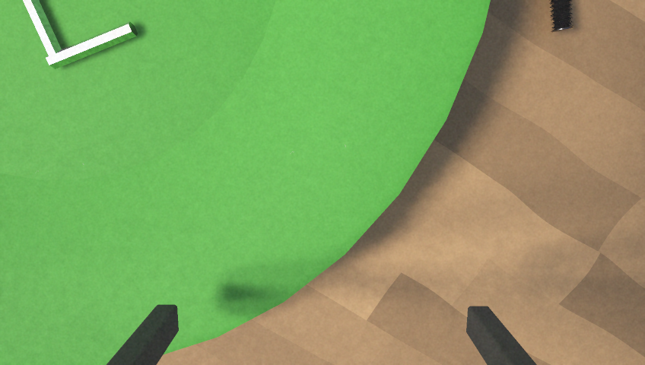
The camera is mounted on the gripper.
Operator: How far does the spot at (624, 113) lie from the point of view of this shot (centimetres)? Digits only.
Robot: 13.2
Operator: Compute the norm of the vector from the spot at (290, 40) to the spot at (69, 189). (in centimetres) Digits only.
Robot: 8.7
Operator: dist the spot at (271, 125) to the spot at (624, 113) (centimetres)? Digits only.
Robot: 11.1
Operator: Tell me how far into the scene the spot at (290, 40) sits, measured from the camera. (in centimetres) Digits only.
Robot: 12.4
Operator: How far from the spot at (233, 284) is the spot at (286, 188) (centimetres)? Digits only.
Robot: 3.3
